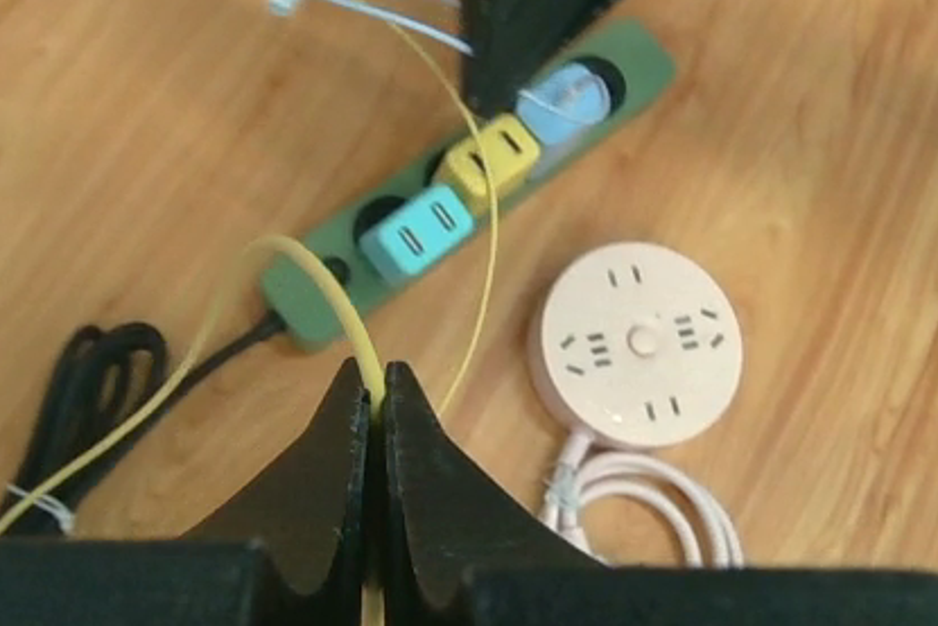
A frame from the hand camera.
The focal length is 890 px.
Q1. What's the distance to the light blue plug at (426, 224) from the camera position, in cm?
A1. approx. 37.6cm

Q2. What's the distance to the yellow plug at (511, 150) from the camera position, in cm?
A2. approx. 39.4cm

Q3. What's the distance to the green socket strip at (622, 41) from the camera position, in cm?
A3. approx. 46.6cm

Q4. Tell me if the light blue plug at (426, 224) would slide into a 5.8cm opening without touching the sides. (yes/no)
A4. yes

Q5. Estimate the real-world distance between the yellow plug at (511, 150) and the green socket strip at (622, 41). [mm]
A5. approx. 121mm

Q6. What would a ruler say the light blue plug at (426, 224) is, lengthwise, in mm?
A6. approx. 48mm

